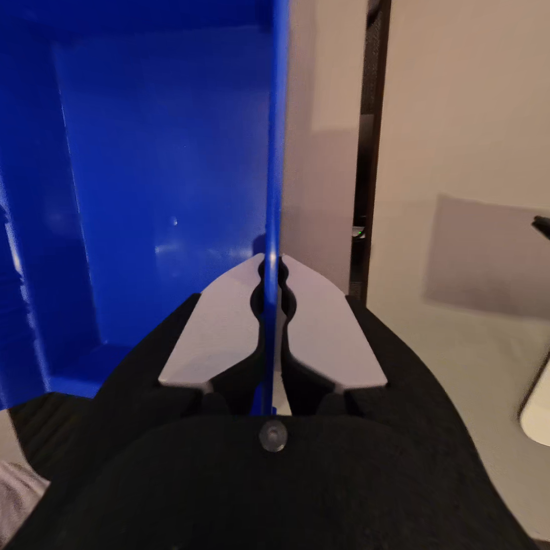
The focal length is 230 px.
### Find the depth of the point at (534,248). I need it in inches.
Roughly 7.4 inches.

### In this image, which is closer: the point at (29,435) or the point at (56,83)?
The point at (56,83) is closer to the camera.

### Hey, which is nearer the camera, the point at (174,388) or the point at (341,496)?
The point at (341,496).

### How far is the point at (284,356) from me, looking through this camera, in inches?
Approximately 2.8 inches.

